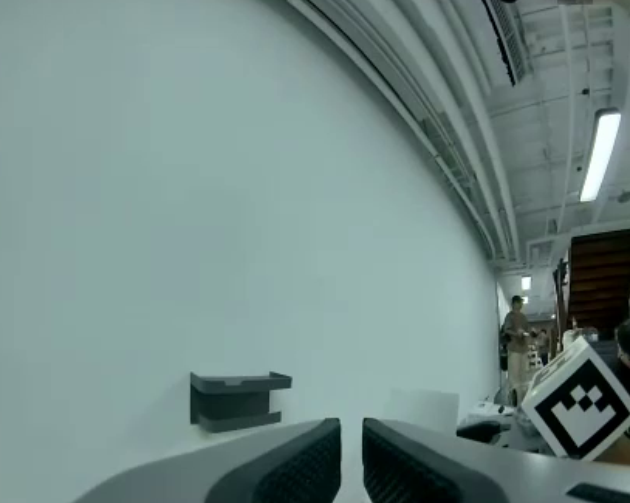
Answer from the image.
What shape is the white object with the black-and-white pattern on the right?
A cube
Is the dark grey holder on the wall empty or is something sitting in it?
The holder looks empty.
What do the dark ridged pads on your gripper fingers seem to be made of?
Rubber or soft plastic
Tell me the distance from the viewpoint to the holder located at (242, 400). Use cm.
39.4
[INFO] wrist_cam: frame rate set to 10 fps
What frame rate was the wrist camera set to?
10 fps
